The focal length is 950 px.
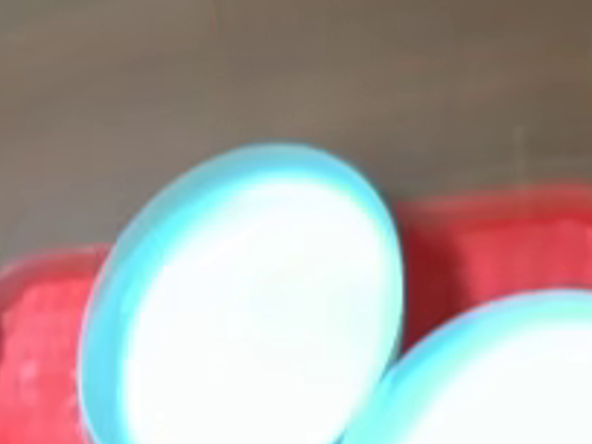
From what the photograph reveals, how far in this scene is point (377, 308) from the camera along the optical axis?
45.2 centimetres

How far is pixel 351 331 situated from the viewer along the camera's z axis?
458 mm

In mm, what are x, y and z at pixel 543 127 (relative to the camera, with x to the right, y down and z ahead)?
(130, -49, 482)

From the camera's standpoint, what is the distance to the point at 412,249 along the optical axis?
0.475m

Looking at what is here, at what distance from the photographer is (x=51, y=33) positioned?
76.2 cm

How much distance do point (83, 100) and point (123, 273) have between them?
209mm

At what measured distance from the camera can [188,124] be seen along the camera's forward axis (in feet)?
2.036

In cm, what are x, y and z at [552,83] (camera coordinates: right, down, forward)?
(13.8, -7.4, 49.5)

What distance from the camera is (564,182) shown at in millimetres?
458

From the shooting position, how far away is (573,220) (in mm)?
436

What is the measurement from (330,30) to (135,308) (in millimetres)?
216

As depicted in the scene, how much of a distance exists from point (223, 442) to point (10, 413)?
0.151 meters

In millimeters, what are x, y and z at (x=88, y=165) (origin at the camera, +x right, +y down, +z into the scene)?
(-135, -39, 645)

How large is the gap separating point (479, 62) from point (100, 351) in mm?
260

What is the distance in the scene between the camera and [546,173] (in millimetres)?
465

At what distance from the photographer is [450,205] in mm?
462

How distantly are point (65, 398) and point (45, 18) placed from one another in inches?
14.31
